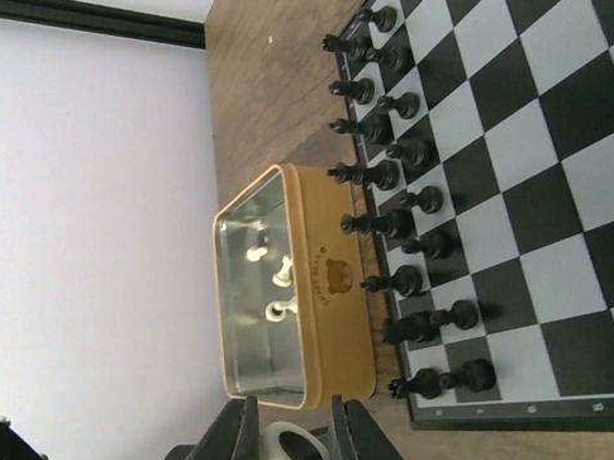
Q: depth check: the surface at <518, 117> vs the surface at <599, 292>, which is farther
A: The surface at <518, 117>.
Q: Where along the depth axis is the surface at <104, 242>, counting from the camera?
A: 66.5 cm.
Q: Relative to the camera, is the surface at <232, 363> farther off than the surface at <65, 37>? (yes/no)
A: No.
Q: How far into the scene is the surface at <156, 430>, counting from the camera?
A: 63.8 cm.
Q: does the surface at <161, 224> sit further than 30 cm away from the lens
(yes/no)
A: Yes.
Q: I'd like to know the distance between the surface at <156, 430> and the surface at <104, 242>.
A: 26.3 cm.
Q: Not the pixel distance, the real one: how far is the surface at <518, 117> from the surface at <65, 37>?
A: 69.9 cm.
